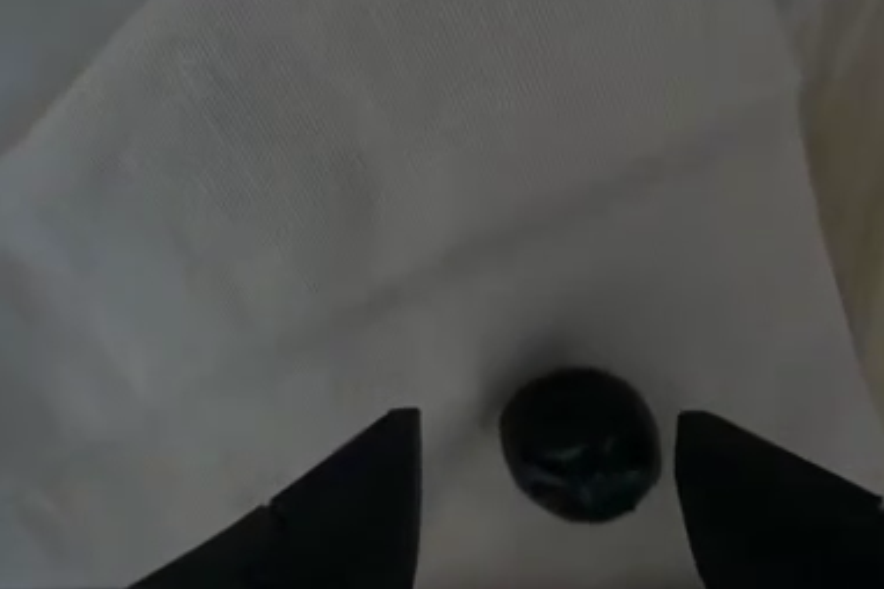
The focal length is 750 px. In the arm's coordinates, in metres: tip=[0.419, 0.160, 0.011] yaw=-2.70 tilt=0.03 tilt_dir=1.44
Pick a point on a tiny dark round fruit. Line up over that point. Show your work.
Tiny dark round fruit: at (581, 446)
Where the gripper would land: (552, 448)
Gap right in the image ≈ 0.004 m
Gap up in the image ≈ 0.000 m
Image right, in the arm's axes = (cos(yaw), sin(yaw)) = (cos(-2.70), sin(-2.70)) = (-0.904, -0.427)
Image up, in the arm's axes = (-sin(yaw), cos(yaw)) = (0.427, -0.904)
Move = gap right * image right + gap up * image up = 0.004 * (-0.904, -0.427) + 0.000 * (0.427, -0.904) = (-0.004, -0.002) m
New position = tip + move = (0.419, 0.160) + (-0.004, -0.002) = (0.415, 0.158) m
Distance to move = sqrt((-0.004)^2 + (-0.002)^2) = 0.004 m
Already lined up (within 0.02 m)? 0.004 < 0.02, so yes
